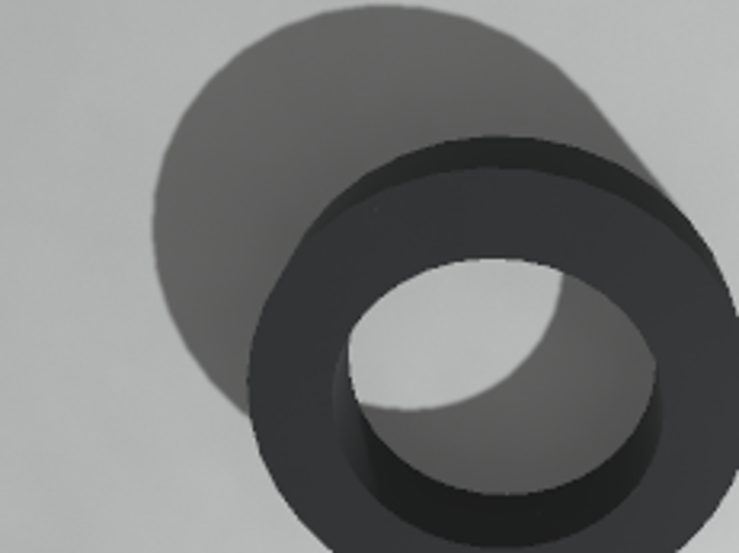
Input: Which of the spot at column 324, row 65 and the spot at column 292, row 551 is the camera farther from?
Output: The spot at column 292, row 551
Input: The spot at column 4, row 468 — depth?
Output: 12.1 inches
Input: How far away from the viewer does the spot at column 673, row 87 sit?
Output: 9.5 inches
Input: Between the spot at column 292, row 551 and the spot at column 673, row 87, how far is it?
Output: 6.2 inches
Input: Work out how far the spot at column 4, row 468 is from the spot at column 151, row 337.
Output: 2.5 inches
Input: What's the range from the camera to the spot at column 503, row 116?
Output: 9.8 inches
Input: what depth is the spot at column 436, row 276 at
Output: 10.5 inches
